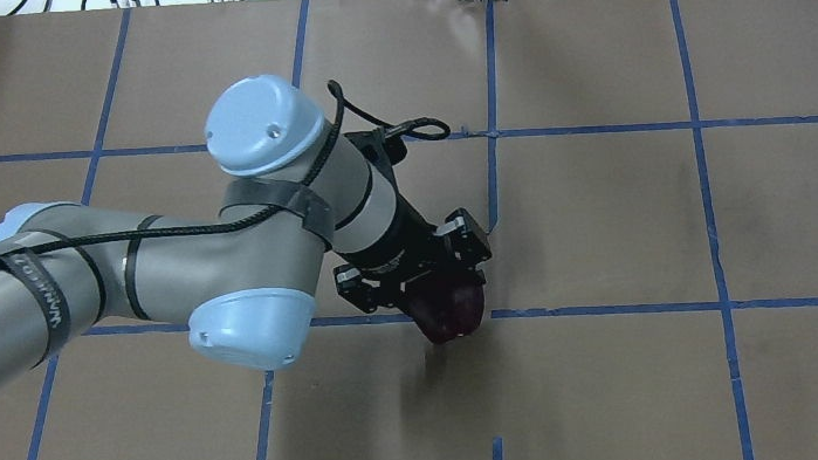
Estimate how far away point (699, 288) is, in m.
0.883
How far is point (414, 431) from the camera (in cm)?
83.4
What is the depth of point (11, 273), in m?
0.473
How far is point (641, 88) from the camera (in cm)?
99.5
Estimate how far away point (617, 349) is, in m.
0.860
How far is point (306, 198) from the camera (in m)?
0.556
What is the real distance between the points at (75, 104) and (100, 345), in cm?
34.7
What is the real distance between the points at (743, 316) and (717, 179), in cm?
17.4
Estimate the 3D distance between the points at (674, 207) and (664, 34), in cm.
25.6
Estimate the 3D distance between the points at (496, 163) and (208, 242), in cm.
48.4
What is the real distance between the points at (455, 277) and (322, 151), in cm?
25.4
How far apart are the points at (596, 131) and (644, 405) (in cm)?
34.8
